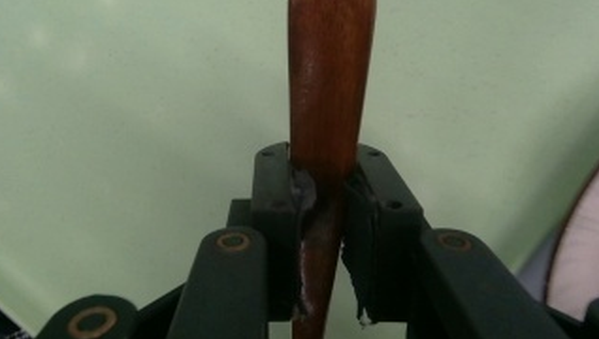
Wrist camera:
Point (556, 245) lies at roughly 13 centimeters from the camera.
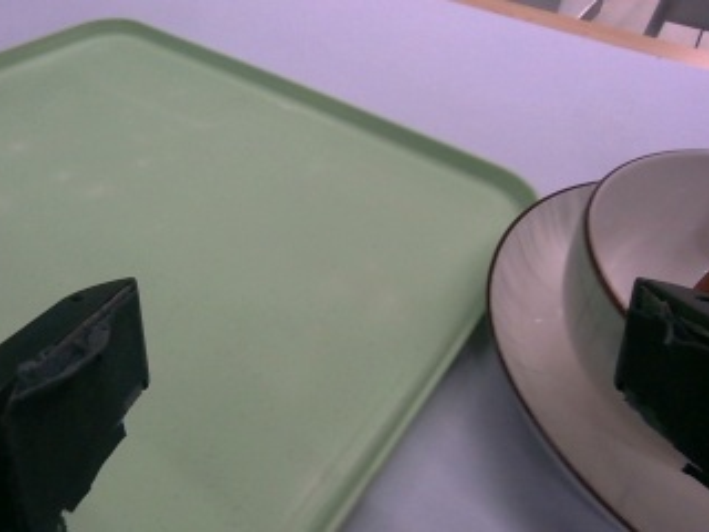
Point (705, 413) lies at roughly 7 centimeters from the camera.
